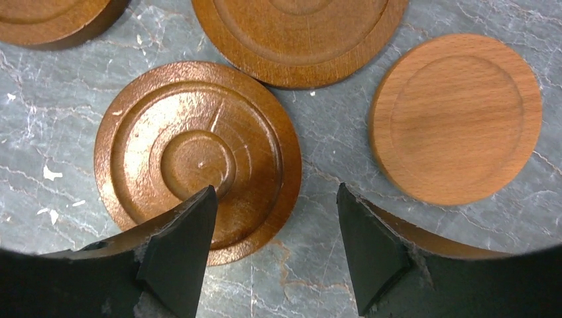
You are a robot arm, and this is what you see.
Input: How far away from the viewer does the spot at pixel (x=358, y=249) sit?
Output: The depth is 0.110 meters.
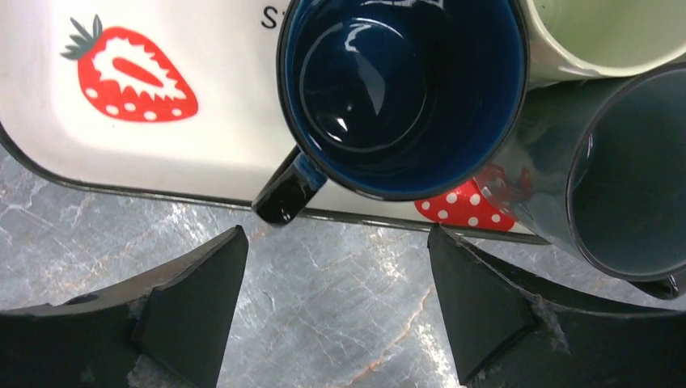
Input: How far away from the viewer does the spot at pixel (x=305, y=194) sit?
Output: The depth is 0.132 meters.
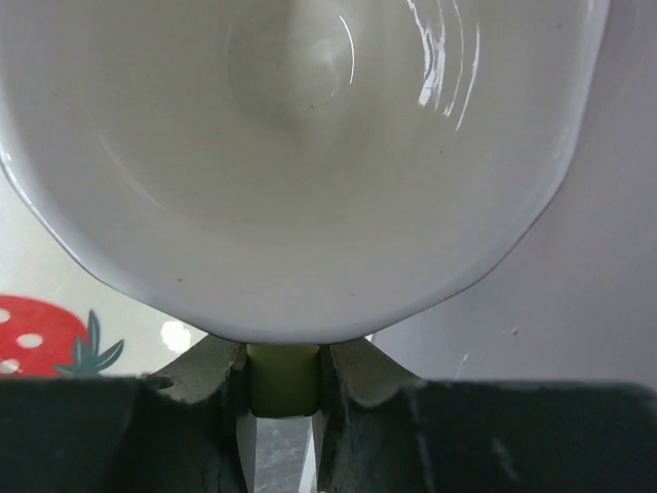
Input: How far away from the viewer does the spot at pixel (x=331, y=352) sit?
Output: The depth is 0.091 meters.
